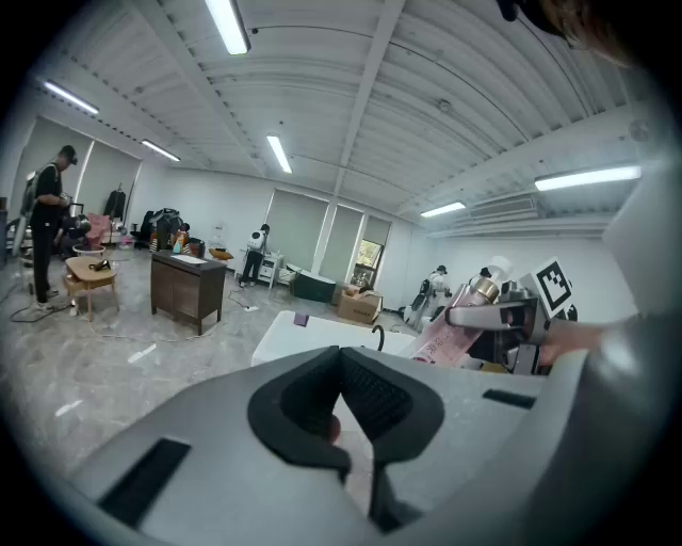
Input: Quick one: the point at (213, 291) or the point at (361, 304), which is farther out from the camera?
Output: the point at (361, 304)
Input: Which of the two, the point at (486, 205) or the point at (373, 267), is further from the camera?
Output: the point at (373, 267)
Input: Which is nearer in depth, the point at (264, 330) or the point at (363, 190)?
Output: the point at (264, 330)
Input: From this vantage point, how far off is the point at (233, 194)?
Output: 12.8 feet
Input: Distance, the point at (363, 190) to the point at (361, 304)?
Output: 9.5 feet
